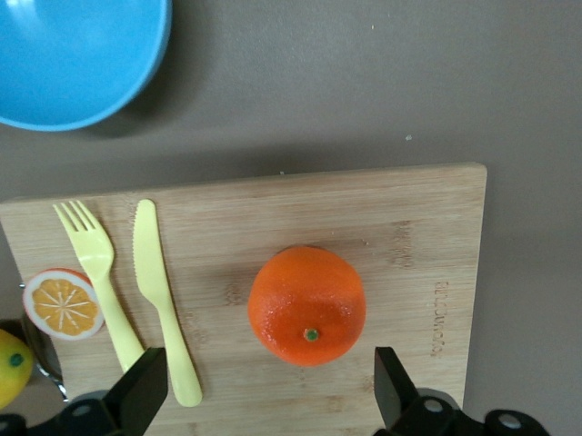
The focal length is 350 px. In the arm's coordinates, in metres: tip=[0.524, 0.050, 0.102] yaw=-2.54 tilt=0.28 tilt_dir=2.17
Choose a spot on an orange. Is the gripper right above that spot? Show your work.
Orange: at (306, 300)
Spot straight below the gripper: (276, 302)
Error right in the picture: about 0.018 m
Error up in the picture: about 0.003 m
Picture right, in the arm's axes = (cos(yaw), sin(yaw)) = (cos(-2.54), sin(-2.54)) = (-0.824, -0.566)
Picture up, in the arm's axes = (-sin(yaw), cos(yaw)) = (0.566, -0.824)
Move = error right * picture right + error up * picture up = 0.018 * (-0.824, -0.566) + 0.003 * (0.566, -0.824) = (-0.013, -0.013) m
New position = tip + move = (0.524, 0.050) + (-0.013, -0.013) = (0.511, 0.037) m
Distance to move = sqrt((-0.013)^2 + (-0.013)^2) = 0.018 m
Lined up (within 0.02 m)? 0.018 < 0.02, so yes
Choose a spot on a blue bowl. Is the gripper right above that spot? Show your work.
Blue bowl: at (77, 58)
Spot straight below the gripper: (276, 302)
Error right in the picture: about -0.113 m
Error up in the picture: about 0.136 m
Picture right, in the arm's axes = (cos(yaw), sin(yaw)) = (cos(-2.54), sin(-2.54)) = (-0.824, -0.566)
Picture up, in the arm's axes = (-sin(yaw), cos(yaw)) = (0.566, -0.824)
Move = error right * picture right + error up * picture up = -0.113 * (-0.824, -0.566) + 0.136 * (0.566, -0.824) = (0.170, -0.048) m
New position = tip + move = (0.524, 0.050) + (0.170, -0.048) = (0.694, 0.002) m
Distance to move = sqrt(0.170^2 + (-0.048)^2) = 0.177 m
Lined up (within 0.02 m)? 0.177 >= 0.02, so no
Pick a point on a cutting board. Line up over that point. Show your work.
Cutting board: at (405, 224)
Spot straight below the gripper: (276, 302)
Error right in the picture: about 0.088 m
Error up in the picture: about 0.027 m
Picture right, in the arm's axes = (cos(yaw), sin(yaw)) = (cos(-2.54), sin(-2.54)) = (-0.824, -0.566)
Picture up, in the arm's axes = (-sin(yaw), cos(yaw)) = (0.566, -0.824)
Move = error right * picture right + error up * picture up = 0.088 * (-0.824, -0.566) + 0.027 * (0.566, -0.824) = (-0.057, -0.072) m
New position = tip + move = (0.524, 0.050) + (-0.057, -0.072) = (0.467, -0.022) m
Distance to move = sqrt((-0.057)^2 + (-0.072)^2) = 0.092 m
Lined up before moving (within 0.02 m)? 0.092 >= 0.02, so no
